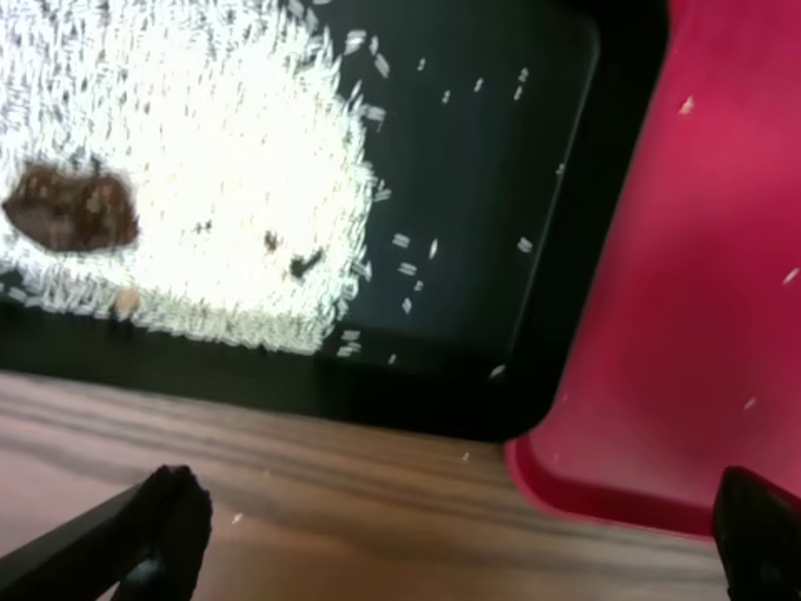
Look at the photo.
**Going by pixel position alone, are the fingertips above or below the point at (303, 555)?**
above

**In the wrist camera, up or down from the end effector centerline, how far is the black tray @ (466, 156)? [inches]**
up by 1.1 inches

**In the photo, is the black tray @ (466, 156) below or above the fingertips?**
above

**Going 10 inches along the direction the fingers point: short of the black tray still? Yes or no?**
no

